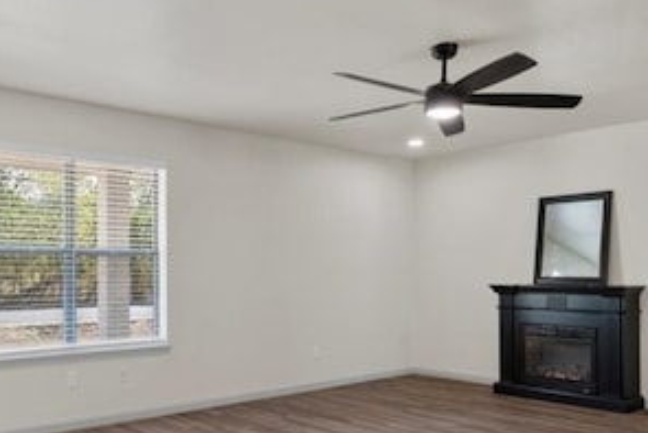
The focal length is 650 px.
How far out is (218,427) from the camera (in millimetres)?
5065

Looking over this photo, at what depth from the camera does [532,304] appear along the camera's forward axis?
6.34 metres

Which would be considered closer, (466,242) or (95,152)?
(95,152)

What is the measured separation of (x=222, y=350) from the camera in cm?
598

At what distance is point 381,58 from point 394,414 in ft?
10.0

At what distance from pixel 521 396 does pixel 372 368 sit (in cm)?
172

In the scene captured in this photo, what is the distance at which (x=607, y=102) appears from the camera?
5.43m

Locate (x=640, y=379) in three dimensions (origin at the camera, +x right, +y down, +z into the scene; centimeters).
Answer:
(285, 149, 590)

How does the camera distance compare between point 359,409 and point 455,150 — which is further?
point 455,150

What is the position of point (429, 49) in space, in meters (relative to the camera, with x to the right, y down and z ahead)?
(0.63, -1.00, 4.07)

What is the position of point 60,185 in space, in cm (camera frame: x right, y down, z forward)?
(-212, -23, 515)

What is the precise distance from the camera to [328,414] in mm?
5583

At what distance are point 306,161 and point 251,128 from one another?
0.86m

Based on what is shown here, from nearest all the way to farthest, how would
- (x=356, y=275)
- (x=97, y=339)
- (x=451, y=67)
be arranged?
(x=451, y=67) < (x=97, y=339) < (x=356, y=275)

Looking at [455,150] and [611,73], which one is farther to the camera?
[455,150]

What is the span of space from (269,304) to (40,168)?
2.49 meters

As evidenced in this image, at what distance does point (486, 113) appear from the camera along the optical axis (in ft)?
18.8

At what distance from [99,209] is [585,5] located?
3838 mm

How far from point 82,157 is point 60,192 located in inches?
13.1

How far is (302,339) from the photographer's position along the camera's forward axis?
6657 mm

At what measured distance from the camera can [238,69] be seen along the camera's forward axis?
442 centimetres

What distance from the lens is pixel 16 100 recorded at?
4.89m

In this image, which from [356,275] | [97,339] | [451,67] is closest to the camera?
[451,67]
